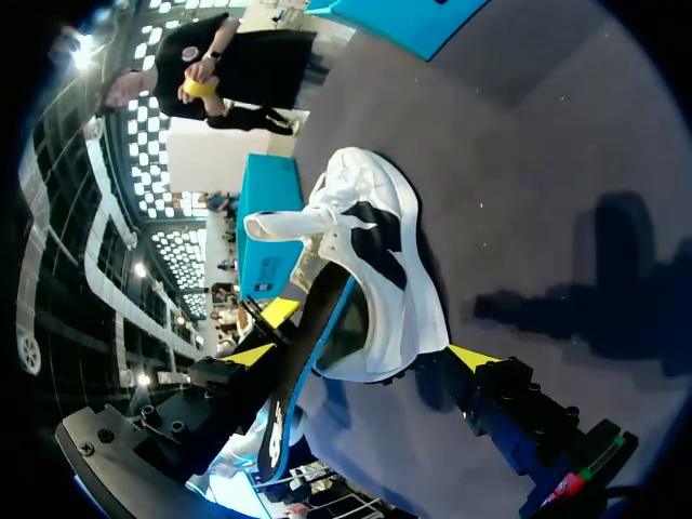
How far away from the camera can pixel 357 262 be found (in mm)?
191

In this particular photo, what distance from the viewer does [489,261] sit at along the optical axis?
175 millimetres

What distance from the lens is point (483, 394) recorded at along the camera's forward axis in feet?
0.200

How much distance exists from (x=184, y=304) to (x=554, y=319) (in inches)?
337.07

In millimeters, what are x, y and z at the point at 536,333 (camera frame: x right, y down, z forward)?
(141, 54, 136)

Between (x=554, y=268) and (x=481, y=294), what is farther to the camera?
(x=481, y=294)

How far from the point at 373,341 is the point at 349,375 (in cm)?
3.8

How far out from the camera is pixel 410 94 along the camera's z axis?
0.229 metres

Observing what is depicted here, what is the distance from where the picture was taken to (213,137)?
12.657 feet

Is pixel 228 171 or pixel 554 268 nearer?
pixel 554 268

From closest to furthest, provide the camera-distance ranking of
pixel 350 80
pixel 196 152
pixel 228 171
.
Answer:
pixel 350 80 < pixel 196 152 < pixel 228 171

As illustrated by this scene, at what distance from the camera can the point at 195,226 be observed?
17.780 ft

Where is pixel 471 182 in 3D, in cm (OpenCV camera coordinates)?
(10.2, -7.7, 18.3)

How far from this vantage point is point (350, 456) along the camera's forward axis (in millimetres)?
407

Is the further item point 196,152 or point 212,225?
point 212,225

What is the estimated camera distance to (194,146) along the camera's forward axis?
3.741 m

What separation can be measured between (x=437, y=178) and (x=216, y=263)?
23.737 feet

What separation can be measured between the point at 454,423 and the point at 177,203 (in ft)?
23.406

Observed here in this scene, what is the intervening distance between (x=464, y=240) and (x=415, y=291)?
67 mm

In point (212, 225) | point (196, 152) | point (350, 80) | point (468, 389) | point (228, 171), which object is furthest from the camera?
point (212, 225)

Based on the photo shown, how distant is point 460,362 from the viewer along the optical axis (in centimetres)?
8.6

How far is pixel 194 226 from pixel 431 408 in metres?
7.370

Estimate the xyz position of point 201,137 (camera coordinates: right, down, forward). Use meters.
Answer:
(-3.708, -2.975, 3.698)
